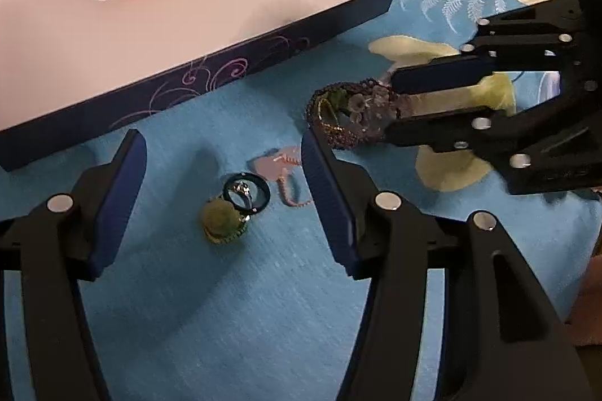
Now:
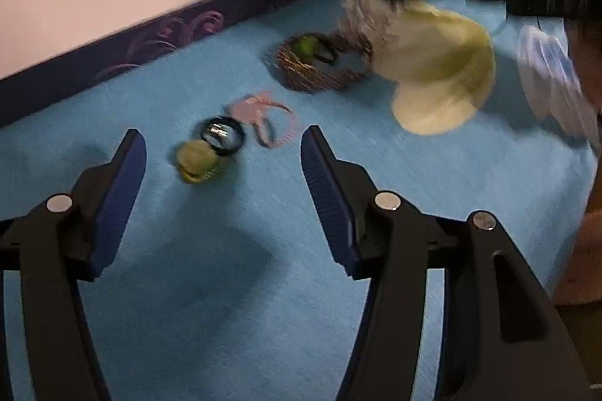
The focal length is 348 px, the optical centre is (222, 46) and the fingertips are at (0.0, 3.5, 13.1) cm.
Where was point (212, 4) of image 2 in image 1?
[238, 50]
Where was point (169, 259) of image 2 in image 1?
[190, 318]
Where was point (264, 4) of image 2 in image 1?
[292, 48]
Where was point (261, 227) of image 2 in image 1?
[282, 287]
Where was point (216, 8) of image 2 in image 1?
[241, 54]
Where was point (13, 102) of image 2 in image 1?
[27, 145]
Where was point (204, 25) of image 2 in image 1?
[228, 70]
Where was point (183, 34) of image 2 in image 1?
[207, 81]
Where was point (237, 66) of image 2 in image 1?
[262, 118]
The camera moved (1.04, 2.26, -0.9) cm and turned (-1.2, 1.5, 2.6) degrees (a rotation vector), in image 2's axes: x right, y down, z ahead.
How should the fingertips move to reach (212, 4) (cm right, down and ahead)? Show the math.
Match in image 1: (238, 50)
Lens distortion: small
With the camera's turn undone = (238, 50) rotated by (1.2, -1.5, -2.6) degrees = (229, 42)
Shift in y = 42 − 4 = 38 px
Pixels from centre = 42 − 46 = -4 px
Depth = (focal length × move down − pixels from centre × move ahead) / shift = (348 × 2.26 − (-4) × (-0.9)) / 38 = (786.48 − 3.6) / 38 = 782.88 / 38 = 20.6 cm
Right of the camera = (x − centre x) × depth / focal length = (212 − 222) × 20.6 / 348 = -0.6 cm
Down from the camera = (y − centre y) × depth / focal length = (4 − 46) × 20.6 / 348 = -2.5 cm
From the fingertips = (right, down, depth) − fingertips = (-0.6, -2.5, 20.6) − (0.0, 3.5, 13.1) = (-0.6, -6.0, 7.5) cm
Would closing now pinch that exact spot? no
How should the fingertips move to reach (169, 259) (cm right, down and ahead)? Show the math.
Match in image 1: (190, 318)
Lens distortion: too large to triangulate
Depth by eye ≈ 12.0 cm
Right of the camera ≈ -2.1 cm
Down from the camera ≈ 8.6 cm
From the fingertips = (right, down, depth) − fingertips = (-2.1, 8.6, 12.0) − (0.0, 3.5, 13.1) = (-2.1, 5.1, -1.1) cm
Would closing now pinch that exact spot? no
